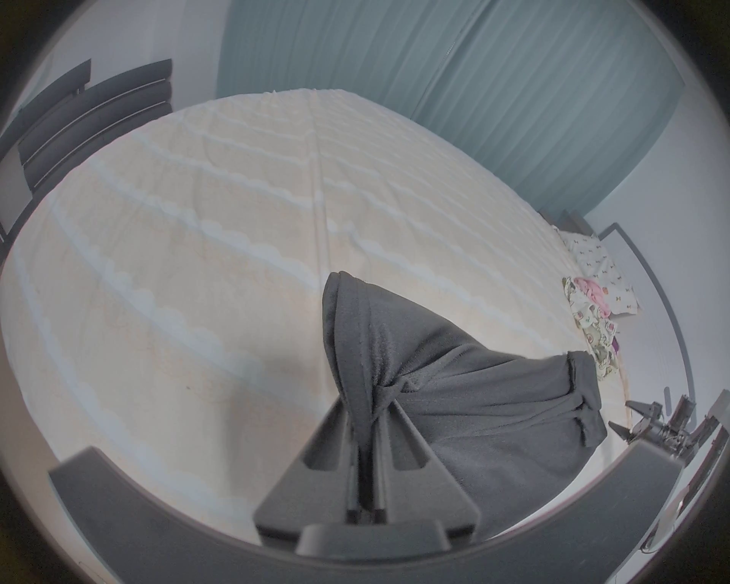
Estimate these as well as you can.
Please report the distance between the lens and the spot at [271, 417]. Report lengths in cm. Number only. 9.1
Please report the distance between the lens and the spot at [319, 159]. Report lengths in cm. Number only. 23.8
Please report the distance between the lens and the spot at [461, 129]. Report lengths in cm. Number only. 100.4
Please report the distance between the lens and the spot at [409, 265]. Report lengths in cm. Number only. 19.2
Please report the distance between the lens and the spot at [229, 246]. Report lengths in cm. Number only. 13.3
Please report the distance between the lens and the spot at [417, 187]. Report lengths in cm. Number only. 30.4
